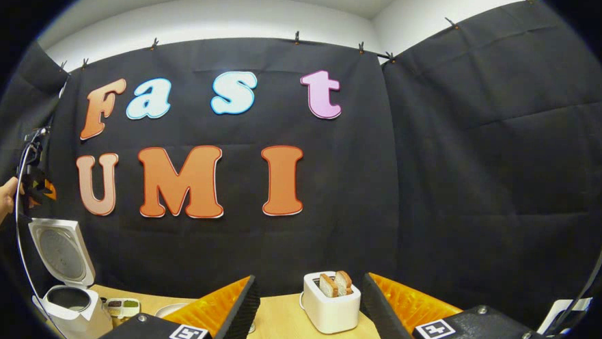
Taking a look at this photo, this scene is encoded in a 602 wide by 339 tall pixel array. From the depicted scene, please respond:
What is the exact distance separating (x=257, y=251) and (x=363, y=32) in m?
2.419

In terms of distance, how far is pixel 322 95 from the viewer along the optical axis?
96.3cm

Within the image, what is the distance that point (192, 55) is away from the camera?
836 mm

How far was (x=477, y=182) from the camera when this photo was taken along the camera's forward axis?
1.981ft

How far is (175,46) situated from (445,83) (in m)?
1.307

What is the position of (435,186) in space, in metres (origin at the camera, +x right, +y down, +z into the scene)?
(0.565, 0.072, 0.790)

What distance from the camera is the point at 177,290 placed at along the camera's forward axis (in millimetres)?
701

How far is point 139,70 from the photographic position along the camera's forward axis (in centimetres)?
75.7

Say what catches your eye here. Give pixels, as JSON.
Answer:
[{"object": "rice cooker", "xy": [67, 303]}]

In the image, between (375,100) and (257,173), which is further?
(375,100)

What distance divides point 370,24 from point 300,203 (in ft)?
7.894

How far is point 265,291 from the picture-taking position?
0.799m

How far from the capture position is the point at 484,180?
0.576 m

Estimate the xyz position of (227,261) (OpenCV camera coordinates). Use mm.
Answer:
(-302, 420, 781)

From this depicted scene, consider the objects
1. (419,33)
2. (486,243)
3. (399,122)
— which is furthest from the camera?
(419,33)

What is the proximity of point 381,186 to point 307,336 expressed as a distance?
2.582 ft

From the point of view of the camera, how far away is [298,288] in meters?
0.835

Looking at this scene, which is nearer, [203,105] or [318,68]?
[203,105]
